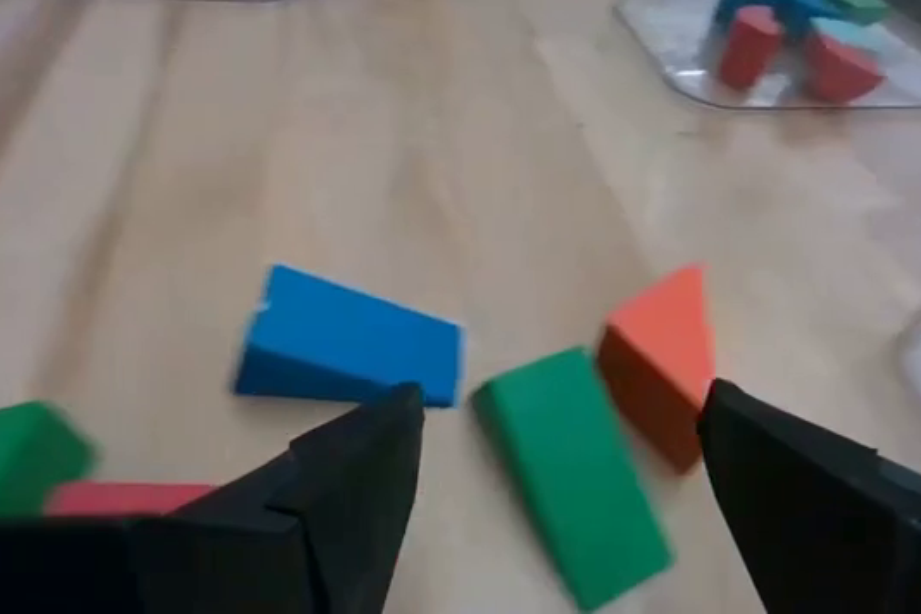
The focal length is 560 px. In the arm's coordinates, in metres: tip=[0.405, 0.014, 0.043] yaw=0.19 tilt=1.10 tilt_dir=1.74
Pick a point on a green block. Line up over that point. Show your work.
Green block: at (570, 468)
Spot straight below the gripper: (548, 480)
Error right in the image ≈ 0.005 m
Error up in the image ≈ 0.004 m
Image right, in the arm's axes = (cos(yaw), sin(yaw)) = (cos(0.19), sin(0.19)) = (0.982, 0.189)
Image up, in the arm's axes = (-sin(yaw), cos(yaw)) = (-0.189, 0.982)
Move = error right × image right + error up × image up = 0.005 × (0.982, 0.189) + 0.004 × (-0.189, 0.982) = (0.004, 0.005) m
Target = tip + move = (0.405, 0.014) + (0.004, 0.005) = (0.409, 0.019) m
Distance to move = √(0.004² + 0.005²) = 0.006 m
Lined up before the move (within 0.02 m)? 0.006 < 0.02, so yes
